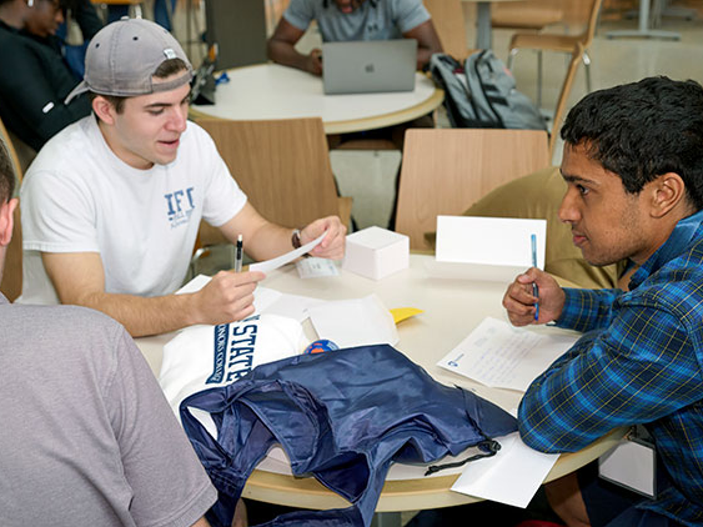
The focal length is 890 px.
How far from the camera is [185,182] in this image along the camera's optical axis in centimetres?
242

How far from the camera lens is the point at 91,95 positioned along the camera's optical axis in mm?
2249

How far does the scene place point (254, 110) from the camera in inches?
145

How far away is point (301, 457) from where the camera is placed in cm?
147

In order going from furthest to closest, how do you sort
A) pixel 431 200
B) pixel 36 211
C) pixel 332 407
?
pixel 431 200 → pixel 36 211 → pixel 332 407

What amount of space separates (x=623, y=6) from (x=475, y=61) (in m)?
6.57

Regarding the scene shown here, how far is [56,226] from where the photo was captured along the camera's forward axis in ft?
6.92

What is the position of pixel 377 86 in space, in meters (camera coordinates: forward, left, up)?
(3.87, -0.11, 0.77)

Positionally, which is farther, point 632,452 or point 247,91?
point 247,91

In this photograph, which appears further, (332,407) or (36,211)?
(36,211)

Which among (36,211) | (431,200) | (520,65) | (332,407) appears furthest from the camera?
(520,65)

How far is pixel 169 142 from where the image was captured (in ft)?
7.32

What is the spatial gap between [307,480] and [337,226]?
2.96 ft

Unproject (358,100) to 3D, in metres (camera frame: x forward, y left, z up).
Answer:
(3.78, -0.03, 0.69)

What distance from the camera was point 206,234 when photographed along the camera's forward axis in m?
3.34

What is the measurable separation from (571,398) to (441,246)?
75 cm

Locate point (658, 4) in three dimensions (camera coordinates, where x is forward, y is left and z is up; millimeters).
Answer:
(9009, -3106, 2619)

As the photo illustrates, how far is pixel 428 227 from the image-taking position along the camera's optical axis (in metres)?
2.99

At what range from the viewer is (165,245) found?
2401 mm

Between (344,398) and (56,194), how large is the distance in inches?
39.6

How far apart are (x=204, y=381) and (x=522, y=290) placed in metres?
0.70

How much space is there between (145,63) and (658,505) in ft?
4.92

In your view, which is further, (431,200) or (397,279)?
(431,200)
